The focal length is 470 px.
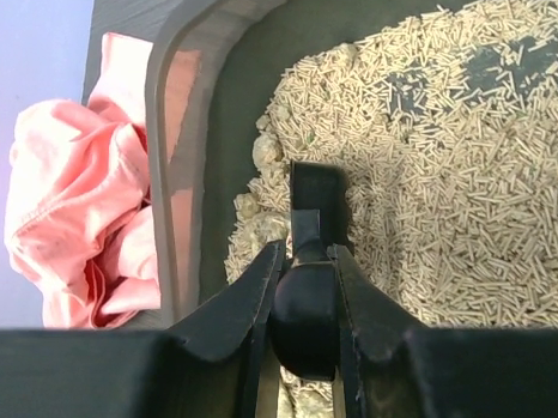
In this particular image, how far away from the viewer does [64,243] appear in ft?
1.341

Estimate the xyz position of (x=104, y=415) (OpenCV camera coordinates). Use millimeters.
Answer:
(-11, 14, 32)

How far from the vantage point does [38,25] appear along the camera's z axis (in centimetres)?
61.3

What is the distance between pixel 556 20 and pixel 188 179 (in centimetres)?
19.2

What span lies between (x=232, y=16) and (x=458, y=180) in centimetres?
13.1

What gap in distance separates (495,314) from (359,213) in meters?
0.089

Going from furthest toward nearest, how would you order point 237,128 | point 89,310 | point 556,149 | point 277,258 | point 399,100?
point 89,310 → point 237,128 → point 399,100 → point 556,149 → point 277,258

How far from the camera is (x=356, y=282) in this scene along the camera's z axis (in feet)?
0.354

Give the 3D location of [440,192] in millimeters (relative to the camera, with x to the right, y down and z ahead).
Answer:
(80, -8, 228)

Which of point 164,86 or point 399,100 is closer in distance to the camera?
point 164,86

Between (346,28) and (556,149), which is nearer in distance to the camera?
(556,149)

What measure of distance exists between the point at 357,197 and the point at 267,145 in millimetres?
64

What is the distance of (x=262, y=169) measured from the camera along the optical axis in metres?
0.288

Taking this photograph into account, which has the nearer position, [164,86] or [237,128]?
[164,86]

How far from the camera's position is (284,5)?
0.240m

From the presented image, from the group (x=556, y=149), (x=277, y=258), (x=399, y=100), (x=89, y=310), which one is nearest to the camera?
(x=277, y=258)

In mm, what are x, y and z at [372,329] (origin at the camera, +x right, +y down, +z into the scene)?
(16, 21, 80)

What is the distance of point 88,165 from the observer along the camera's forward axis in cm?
42.9

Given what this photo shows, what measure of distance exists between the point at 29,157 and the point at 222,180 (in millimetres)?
261

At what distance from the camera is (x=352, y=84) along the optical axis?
0.274 meters

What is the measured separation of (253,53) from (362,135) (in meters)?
0.077

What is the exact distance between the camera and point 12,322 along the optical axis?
0.614 m

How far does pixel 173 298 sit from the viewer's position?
0.249m
